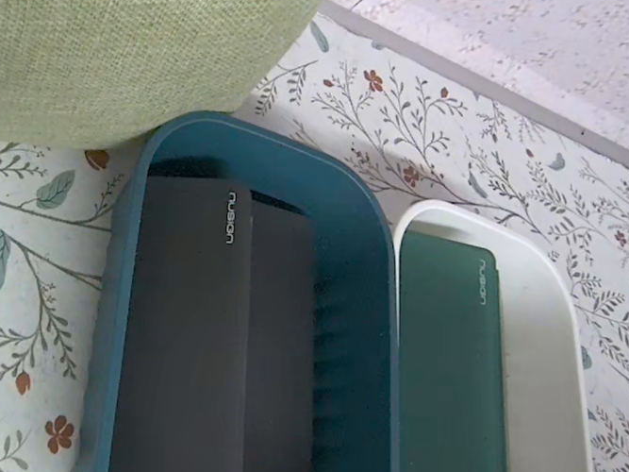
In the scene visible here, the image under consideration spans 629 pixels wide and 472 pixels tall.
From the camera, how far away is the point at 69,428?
0.31m

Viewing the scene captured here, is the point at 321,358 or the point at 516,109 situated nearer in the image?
the point at 321,358

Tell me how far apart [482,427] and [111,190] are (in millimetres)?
248

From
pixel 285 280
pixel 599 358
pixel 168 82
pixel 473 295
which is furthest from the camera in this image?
pixel 599 358

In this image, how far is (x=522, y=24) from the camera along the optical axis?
59.5 cm

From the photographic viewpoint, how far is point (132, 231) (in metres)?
0.28

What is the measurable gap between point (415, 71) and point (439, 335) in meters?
0.23

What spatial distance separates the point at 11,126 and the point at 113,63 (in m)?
0.07

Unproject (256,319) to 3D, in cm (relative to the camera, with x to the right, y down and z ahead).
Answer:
(-3.5, 4.3, 35.8)

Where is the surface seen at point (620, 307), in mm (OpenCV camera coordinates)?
(242, 56, 639)

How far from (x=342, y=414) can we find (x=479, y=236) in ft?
0.49

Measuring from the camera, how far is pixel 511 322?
1.633ft

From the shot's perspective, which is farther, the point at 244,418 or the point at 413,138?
the point at 413,138

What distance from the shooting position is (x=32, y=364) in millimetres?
300

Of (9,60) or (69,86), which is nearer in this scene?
(9,60)

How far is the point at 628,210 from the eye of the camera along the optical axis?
0.69 meters

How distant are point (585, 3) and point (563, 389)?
11.30 inches

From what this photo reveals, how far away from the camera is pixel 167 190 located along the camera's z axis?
0.34 m

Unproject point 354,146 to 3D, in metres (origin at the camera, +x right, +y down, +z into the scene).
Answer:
(0.023, -0.061, 0.489)

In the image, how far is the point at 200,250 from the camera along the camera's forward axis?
32.7 centimetres

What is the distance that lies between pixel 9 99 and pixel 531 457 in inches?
15.80

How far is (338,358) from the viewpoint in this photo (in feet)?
1.28

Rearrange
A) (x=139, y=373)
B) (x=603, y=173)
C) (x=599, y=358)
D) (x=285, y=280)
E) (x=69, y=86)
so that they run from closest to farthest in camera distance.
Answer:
(x=69, y=86)
(x=139, y=373)
(x=285, y=280)
(x=599, y=358)
(x=603, y=173)
